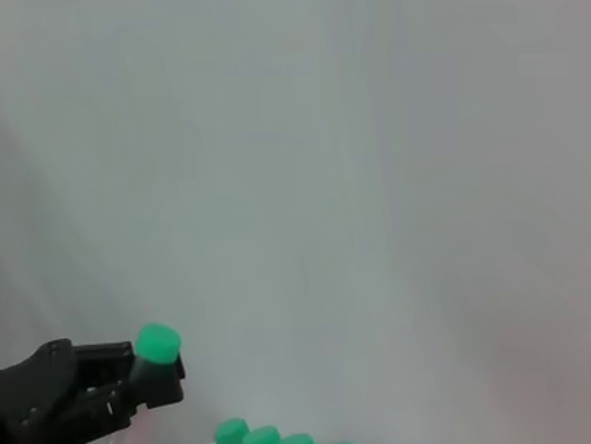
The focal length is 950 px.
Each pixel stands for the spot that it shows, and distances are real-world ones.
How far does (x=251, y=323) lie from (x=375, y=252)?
0.595ft

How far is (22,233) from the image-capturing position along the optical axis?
3.513 ft

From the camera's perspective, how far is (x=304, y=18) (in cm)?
61.0

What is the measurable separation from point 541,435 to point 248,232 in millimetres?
266

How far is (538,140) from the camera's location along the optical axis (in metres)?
0.520

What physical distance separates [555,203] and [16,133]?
0.636m

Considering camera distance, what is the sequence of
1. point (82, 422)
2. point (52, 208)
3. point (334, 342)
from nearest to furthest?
point (82, 422) → point (334, 342) → point (52, 208)

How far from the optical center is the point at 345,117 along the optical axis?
2.023ft

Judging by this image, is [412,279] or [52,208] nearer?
[412,279]

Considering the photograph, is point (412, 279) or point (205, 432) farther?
point (205, 432)

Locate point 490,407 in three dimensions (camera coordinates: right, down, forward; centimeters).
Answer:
(12.3, 11.8, 61.8)

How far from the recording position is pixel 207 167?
75.0cm

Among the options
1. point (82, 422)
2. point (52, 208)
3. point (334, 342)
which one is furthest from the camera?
point (52, 208)

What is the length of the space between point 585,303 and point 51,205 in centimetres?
61.7

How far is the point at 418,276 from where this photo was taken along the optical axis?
2.041 ft

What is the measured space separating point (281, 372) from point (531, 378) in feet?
0.820

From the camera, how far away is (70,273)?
3.340 ft

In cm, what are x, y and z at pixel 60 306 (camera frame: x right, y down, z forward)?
(-26.7, 9.6, 107.0)

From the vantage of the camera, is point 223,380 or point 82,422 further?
point 223,380

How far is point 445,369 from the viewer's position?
0.635 meters

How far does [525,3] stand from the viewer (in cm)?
49.7

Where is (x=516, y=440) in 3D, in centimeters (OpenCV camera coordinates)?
(13.7, 13.7, 61.1)

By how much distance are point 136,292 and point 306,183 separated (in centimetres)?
31.3
